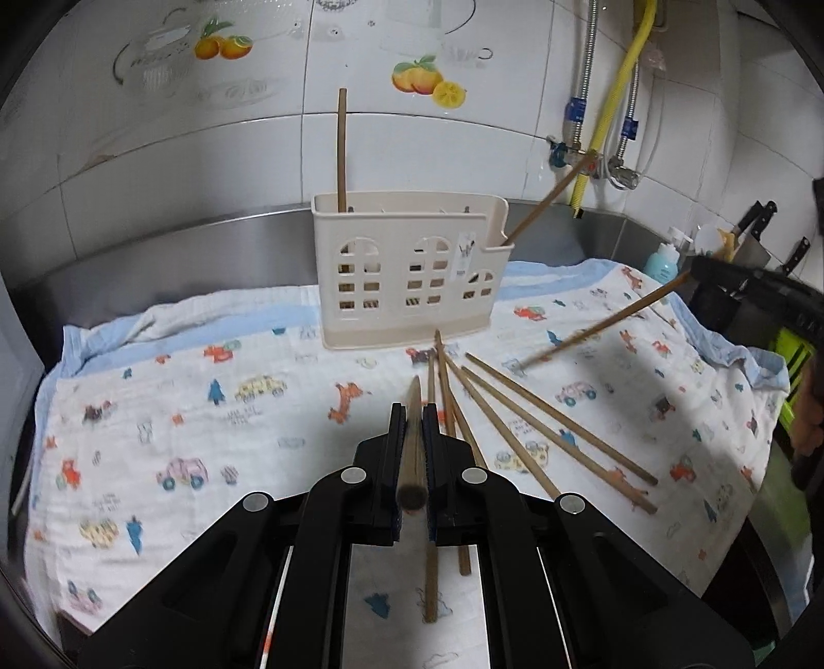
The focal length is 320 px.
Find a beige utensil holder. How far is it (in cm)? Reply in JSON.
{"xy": [407, 268], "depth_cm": 27.4}
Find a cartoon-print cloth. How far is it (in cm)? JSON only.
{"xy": [155, 412], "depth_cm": 21.7}
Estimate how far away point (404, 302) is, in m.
0.299
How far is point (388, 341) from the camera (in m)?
0.324
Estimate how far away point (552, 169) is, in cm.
43.9
